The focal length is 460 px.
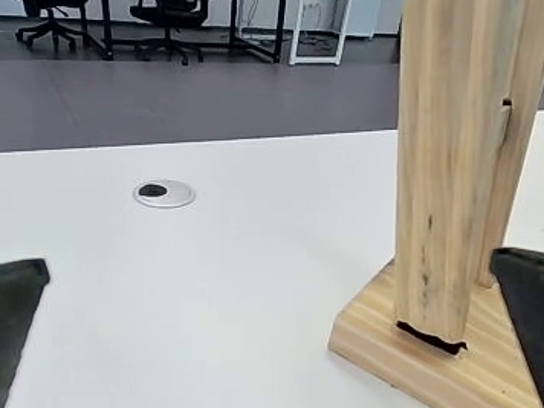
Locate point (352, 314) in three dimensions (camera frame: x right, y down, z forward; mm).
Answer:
(49, 68, 280)

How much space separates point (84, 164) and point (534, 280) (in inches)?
18.30

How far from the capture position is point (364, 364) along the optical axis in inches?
10.63

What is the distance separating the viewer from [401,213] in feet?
0.765

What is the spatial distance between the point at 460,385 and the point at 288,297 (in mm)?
126

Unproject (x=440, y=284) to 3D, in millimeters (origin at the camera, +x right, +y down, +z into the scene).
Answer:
(84, 41, 234)

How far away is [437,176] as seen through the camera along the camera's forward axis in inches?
8.42

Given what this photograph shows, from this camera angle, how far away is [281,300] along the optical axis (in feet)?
1.064

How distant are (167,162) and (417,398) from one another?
0.355 m

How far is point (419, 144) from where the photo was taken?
0.214m

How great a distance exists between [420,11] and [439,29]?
1.0 centimetres

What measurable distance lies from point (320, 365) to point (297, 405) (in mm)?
35

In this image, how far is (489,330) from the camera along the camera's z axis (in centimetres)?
28.6

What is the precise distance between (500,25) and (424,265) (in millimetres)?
110

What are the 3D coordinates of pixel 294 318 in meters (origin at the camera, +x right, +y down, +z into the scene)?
(0.015, 0.078, 0.309)

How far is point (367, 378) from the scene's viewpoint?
26.8 centimetres

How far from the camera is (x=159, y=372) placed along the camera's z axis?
251mm

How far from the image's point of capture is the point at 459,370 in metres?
0.251
